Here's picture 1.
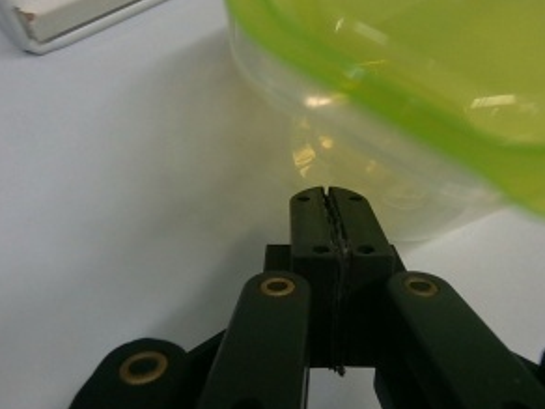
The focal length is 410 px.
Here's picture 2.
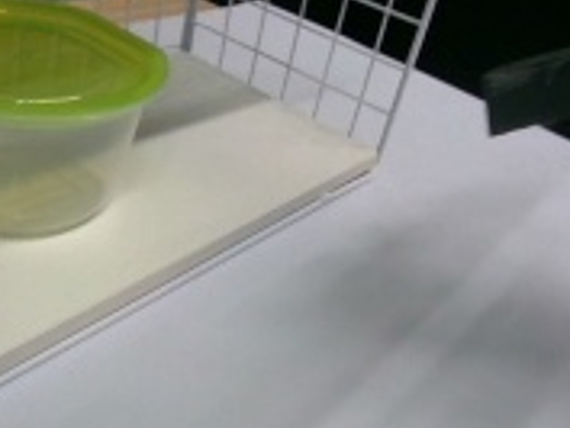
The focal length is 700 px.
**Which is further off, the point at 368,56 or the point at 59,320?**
It's the point at 368,56.

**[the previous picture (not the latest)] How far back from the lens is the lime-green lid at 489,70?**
The lime-green lid at 489,70 sits about 16.2 centimeters away.

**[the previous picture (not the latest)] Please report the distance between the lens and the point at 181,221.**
12.1 centimeters, roughly.

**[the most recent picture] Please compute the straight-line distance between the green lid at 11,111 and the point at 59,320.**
roughly 7.1 centimeters

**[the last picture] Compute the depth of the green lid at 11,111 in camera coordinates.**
Roughly 22.2 centimeters from the viewpoint.

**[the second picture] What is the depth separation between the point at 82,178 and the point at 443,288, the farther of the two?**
My estimate is 7.3 centimeters.

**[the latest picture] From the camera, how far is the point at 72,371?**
I'd say 23.4 centimeters.

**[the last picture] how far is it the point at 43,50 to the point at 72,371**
13.9 centimeters

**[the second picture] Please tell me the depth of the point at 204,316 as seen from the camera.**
I'd say 27.5 centimeters.

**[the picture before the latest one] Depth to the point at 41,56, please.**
14.7 centimeters or so.

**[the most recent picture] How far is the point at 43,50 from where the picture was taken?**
Close to 29.3 centimeters.

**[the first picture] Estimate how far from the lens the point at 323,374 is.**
That's 10.2 centimeters.

